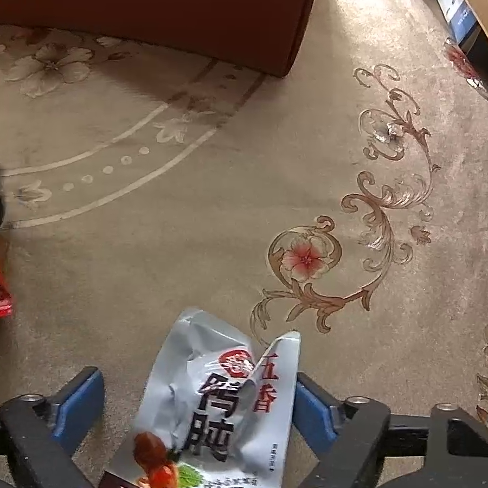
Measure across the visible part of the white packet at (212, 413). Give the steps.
Physical size ≈ 4.8 cm
Opposite edges: (141, 403), (289, 425)
Size in the image = √((289 - 141)² + (425 - 403)²) = 150 px
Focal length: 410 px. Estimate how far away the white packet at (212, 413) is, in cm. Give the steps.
Depth = focal length × physical size / size in the image = 410 × 4.8 / 150 = 13.1 cm
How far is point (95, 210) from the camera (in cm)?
17.7
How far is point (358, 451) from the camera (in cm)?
6.9
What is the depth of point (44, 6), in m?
0.200
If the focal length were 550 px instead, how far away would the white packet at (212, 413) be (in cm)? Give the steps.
Depth = focal length × physical size / size in the image = 550 × 4.8 / 150 = 17.6 cm
